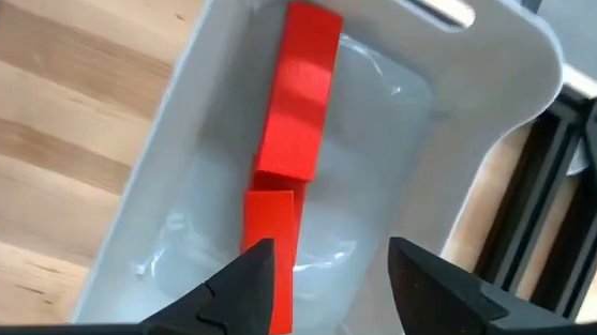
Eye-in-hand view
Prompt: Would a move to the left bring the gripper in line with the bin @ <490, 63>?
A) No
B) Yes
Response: A)

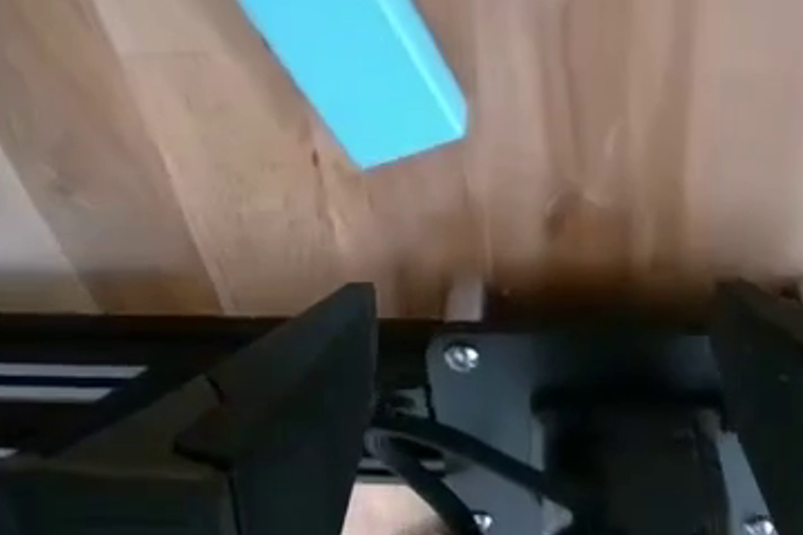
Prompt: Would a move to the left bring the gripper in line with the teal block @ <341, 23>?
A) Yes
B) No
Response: A)

